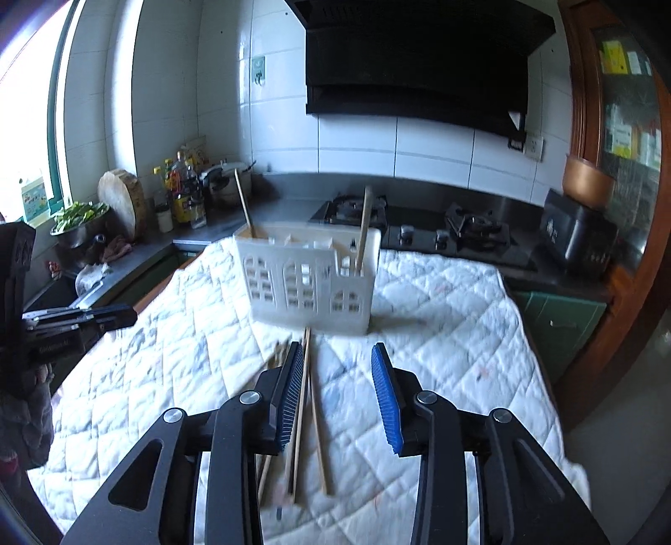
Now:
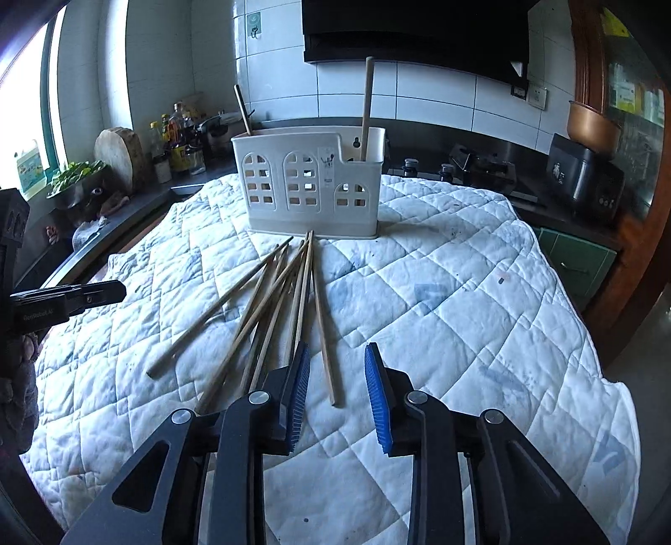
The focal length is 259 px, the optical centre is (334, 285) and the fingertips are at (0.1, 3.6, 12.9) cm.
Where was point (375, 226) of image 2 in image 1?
[367, 323]
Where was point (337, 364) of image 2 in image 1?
[329, 462]
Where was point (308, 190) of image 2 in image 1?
[306, 294]
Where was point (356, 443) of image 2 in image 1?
[342, 520]
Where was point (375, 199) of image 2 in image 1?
[368, 303]
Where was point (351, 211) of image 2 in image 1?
[345, 315]
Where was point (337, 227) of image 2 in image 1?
[332, 326]
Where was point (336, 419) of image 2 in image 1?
[328, 504]
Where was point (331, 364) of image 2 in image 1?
[324, 461]
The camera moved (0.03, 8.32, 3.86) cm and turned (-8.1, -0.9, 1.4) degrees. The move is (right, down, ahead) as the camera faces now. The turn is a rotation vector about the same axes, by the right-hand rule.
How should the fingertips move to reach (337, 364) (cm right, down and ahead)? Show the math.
Same point in image 1: (329, 462)
Lens distortion: too large to triangulate
Estimated depth ~ 20.0 cm
Right of the camera ~ 0.3 cm
Down from the camera ~ 6.3 cm
From the fingertips = (right, down, depth) - fingertips = (0.3, 6.3, 20.0) - (0.1, 3.6, 12.9) = (0.2, 2.7, 7.1) cm
If I closed now, would that point be between the fingertips? no
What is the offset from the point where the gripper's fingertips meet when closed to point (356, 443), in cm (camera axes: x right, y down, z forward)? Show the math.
Same point in image 1: (342, 520)
Lens distortion: too large to triangulate
Estimated depth ~ 15.2 cm
Right of the camera ~ 1.5 cm
Down from the camera ~ 10.7 cm
From the fingertips = (right, down, depth) - fingertips = (1.5, 10.7, 15.2) - (0.1, 3.6, 12.9) = (1.4, 7.1, 2.3) cm
If I closed now, would that point be between the fingertips? no
